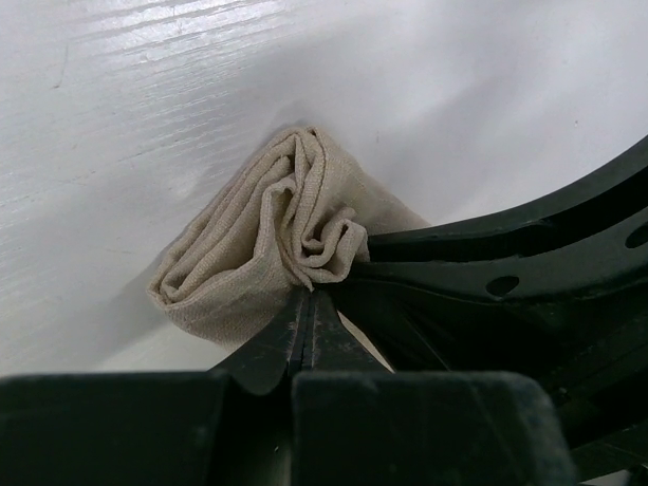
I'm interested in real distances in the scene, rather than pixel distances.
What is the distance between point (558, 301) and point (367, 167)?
0.355 feet

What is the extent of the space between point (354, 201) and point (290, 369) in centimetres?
9.4

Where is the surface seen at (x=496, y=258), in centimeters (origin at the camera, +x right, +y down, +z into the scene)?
(5.5, 0.5, 13.2)

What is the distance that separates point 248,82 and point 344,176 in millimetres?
46

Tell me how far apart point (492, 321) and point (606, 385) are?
0.093 ft

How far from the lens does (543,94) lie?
0.237 meters

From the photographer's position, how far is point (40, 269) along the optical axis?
0.415 ft

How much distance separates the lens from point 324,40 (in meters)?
0.154

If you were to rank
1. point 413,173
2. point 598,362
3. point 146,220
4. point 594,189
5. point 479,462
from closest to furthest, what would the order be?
1. point 479,462
2. point 598,362
3. point 594,189
4. point 146,220
5. point 413,173

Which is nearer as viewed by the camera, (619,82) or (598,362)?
(598,362)

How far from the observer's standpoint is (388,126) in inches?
7.18

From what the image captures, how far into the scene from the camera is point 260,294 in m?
0.143

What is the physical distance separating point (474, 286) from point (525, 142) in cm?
16.6

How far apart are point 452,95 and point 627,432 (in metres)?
0.156

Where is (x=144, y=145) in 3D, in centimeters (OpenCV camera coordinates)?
(-5.7, -3.1, 13.2)

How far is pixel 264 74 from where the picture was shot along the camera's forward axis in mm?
146

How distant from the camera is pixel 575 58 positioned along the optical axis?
0.243 m

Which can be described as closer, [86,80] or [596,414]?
[596,414]

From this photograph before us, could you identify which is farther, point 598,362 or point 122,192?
point 122,192

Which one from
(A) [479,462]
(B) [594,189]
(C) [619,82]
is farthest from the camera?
(C) [619,82]

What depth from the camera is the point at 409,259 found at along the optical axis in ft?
0.503

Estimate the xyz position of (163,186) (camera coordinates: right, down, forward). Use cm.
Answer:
(-5.4, -1.9, 13.9)

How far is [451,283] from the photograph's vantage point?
11.9cm
